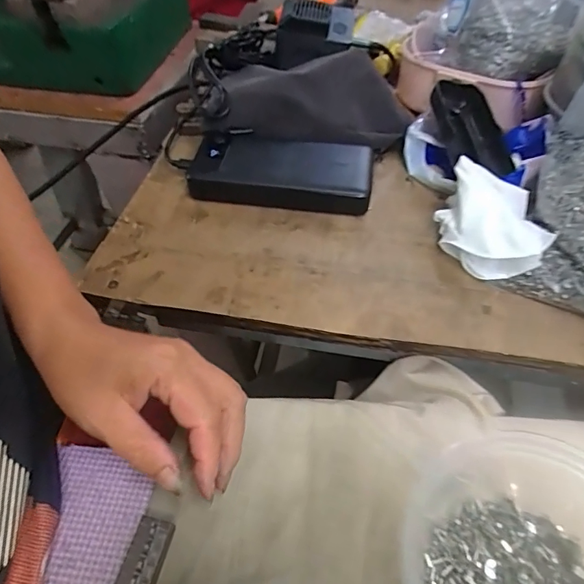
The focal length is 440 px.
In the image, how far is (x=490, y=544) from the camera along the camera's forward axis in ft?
0.777

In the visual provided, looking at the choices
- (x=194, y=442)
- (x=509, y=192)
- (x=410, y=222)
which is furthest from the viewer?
(x=410, y=222)

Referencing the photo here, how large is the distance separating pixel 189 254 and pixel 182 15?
491 millimetres

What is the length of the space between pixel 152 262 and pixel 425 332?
21.0 centimetres

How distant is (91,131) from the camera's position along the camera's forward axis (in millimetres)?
582

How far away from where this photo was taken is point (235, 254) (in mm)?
348

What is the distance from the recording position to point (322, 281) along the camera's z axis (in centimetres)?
32.8

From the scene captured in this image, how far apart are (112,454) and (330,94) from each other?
13.87 inches

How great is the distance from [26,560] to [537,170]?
411 millimetres

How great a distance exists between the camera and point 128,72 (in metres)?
0.558

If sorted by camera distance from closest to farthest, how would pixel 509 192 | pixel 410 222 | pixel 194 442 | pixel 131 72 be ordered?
1. pixel 194 442
2. pixel 509 192
3. pixel 410 222
4. pixel 131 72

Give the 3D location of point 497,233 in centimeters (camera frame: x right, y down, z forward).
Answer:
(14.0, -4.0, 30.1)

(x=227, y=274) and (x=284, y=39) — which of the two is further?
(x=284, y=39)

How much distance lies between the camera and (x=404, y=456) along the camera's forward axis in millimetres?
272

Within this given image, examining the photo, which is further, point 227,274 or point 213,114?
point 213,114

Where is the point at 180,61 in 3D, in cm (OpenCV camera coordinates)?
(-17.4, -36.0, 68.9)

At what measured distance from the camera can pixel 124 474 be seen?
0.267 metres

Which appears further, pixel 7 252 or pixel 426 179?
pixel 426 179

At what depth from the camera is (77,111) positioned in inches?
22.45

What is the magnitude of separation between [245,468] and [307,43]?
0.408 metres

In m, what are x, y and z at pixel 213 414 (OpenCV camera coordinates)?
(-0.042, 0.065, 0.234)

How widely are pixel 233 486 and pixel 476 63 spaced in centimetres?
42.1

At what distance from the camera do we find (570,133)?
314 mm
